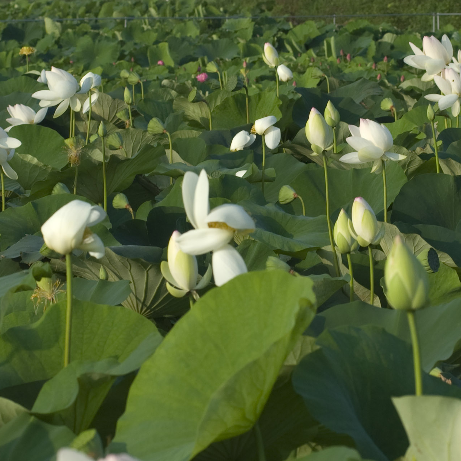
What's the biggest dimension of the white lotus flower at column 213, row 228? ~0.16 m
Checking: how far is the white lotus flower at column 213, row 228 from my camera right now? ~1.43 m
